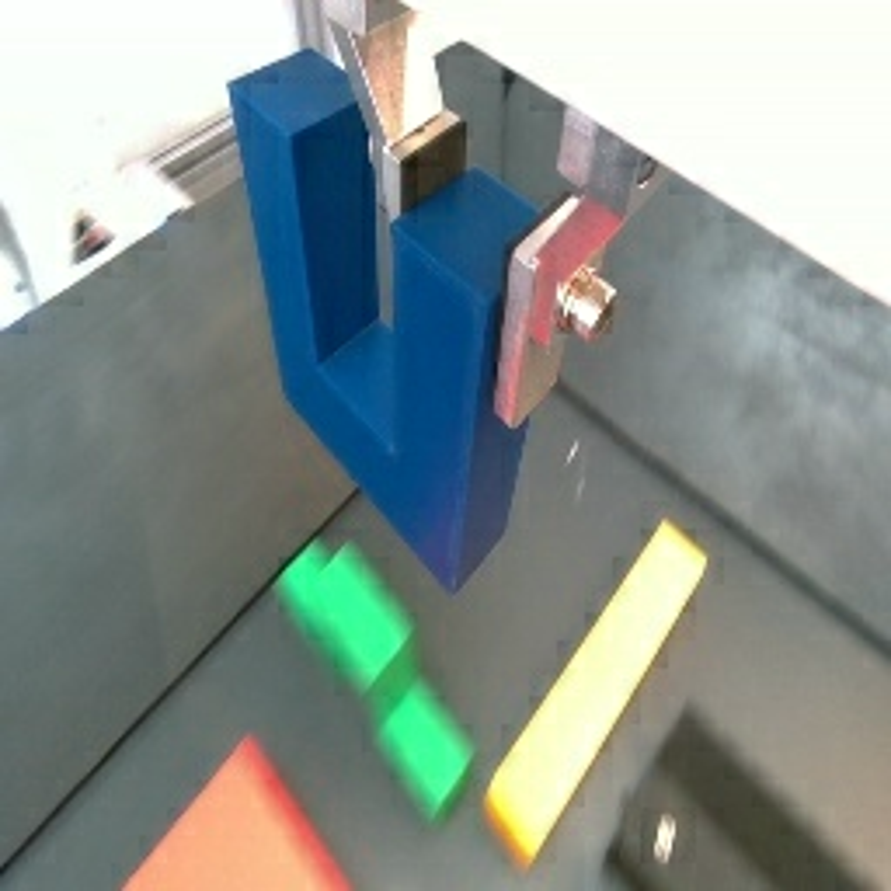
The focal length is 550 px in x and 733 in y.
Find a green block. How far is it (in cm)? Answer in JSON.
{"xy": [339, 603], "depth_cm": 31.5}
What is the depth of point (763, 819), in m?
0.326
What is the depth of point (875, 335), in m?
0.404
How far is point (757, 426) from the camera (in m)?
0.439
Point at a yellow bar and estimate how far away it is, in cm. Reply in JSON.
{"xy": [530, 791], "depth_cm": 32.4}
